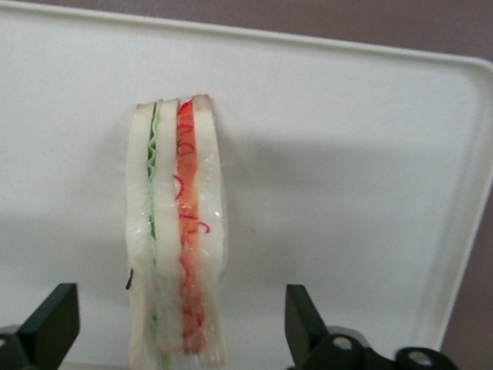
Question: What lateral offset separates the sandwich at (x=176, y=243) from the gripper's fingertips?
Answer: left 0.2 inches

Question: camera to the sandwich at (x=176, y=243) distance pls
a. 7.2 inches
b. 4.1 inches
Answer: a

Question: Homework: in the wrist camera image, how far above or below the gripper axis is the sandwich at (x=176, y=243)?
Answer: up 0.6 inches

